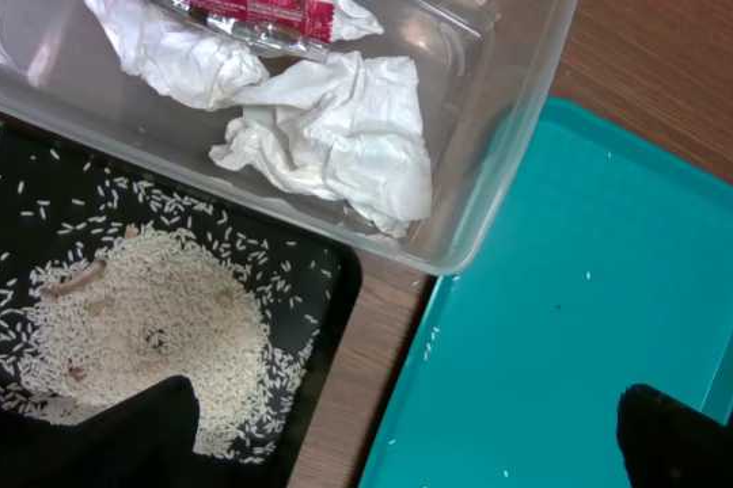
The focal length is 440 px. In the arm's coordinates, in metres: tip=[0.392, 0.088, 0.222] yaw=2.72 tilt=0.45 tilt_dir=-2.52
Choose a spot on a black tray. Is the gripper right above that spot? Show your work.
Black tray: at (15, 156)
Going straight down, the gripper lands at: (333, 270)
Gap right in the picture ≈ -0.190 m
Gap up in the picture ≈ 0.072 m
Picture right, in the arm's axes = (cos(yaw), sin(yaw)) = (cos(2.72), sin(2.72)) = (-0.912, 0.409)
Picture up, in the arm's axes = (-sin(yaw), cos(yaw)) = (-0.409, -0.912)
Move = gap right × picture right + gap up × picture up = -0.190 × (-0.912, 0.409) + 0.072 × (-0.409, -0.912) = (0.144, -0.143) m
Target = tip + move = (0.392, 0.088) + (0.144, -0.143) = (0.536, -0.055) m
Length of the move = √(0.144² + (-0.143)²) = 0.203 m
Lined up (within 0.02 m)? 0.203 ≥ 0.02, so no
